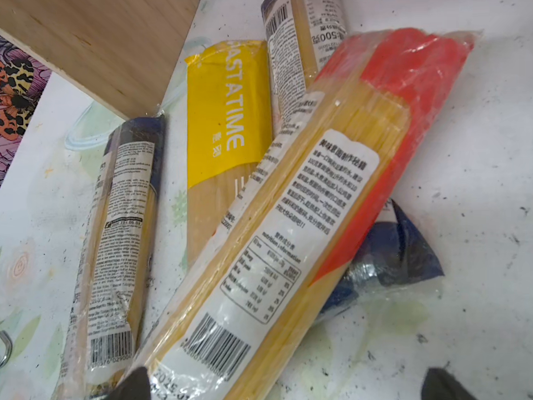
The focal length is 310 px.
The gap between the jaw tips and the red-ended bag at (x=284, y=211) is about 0.08 m.
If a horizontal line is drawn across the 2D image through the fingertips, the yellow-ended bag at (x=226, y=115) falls above it.
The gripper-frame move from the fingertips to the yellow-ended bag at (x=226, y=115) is 0.05 m left, 0.03 m up and 0.20 m forward.
